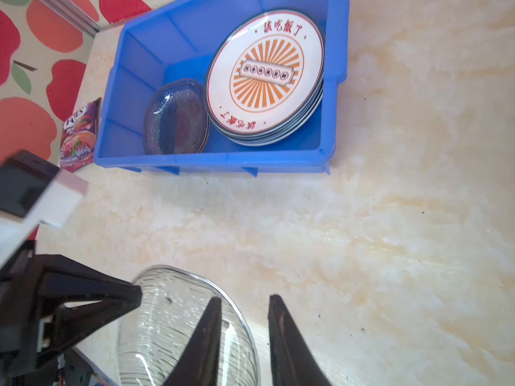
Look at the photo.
Q1. How much farther forward along the approach axis is the blue plastic bin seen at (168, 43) than the fingertips?
A) 24.5 centimeters B) 67.4 centimeters C) 40.6 centimeters D) 111.9 centimeters
A1. C

Q2. Along the line the hand is pointing, how far ahead of the fingertips does the round white sunburst plate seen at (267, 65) lie?
A) 28.3 centimeters B) 18.6 centimeters
A2. A

Q3. How far to the side of the end effector does the round white sunburst plate lie?
A) 3.7 centimeters to the left B) 3.7 centimeters to the right
A3. B

Q4. need to line the fingers up with the blue plastic bin, which way, left or right?
A) left B) right
A4. A

